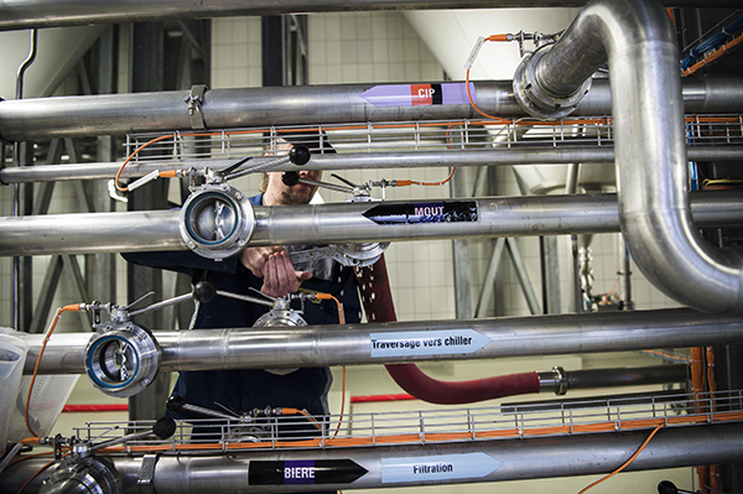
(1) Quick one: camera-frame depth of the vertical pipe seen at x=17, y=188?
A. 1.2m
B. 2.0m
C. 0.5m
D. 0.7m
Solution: A
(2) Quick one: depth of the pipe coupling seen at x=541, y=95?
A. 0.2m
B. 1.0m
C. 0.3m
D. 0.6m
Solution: B
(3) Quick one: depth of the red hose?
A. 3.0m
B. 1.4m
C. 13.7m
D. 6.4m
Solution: B
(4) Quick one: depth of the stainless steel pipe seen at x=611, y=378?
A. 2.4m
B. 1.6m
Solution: B
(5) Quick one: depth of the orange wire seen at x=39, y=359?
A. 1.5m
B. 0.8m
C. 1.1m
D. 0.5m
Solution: C
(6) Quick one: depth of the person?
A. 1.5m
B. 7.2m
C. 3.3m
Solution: A
